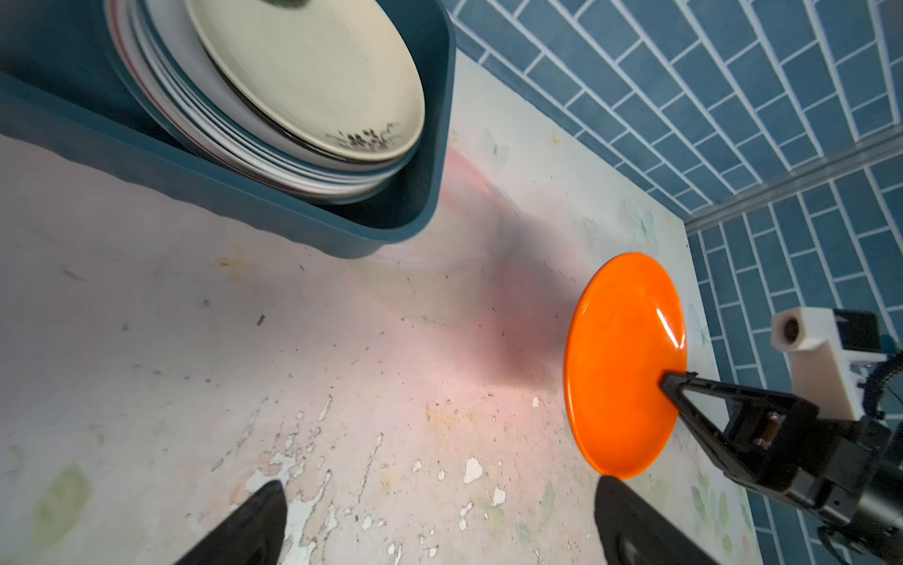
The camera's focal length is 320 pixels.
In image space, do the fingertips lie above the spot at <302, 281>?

no

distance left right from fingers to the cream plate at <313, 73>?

left by 8.6 cm

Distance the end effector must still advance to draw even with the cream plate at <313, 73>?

21.1 cm

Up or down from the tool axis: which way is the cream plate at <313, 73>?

up

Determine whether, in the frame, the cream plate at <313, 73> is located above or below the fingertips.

above

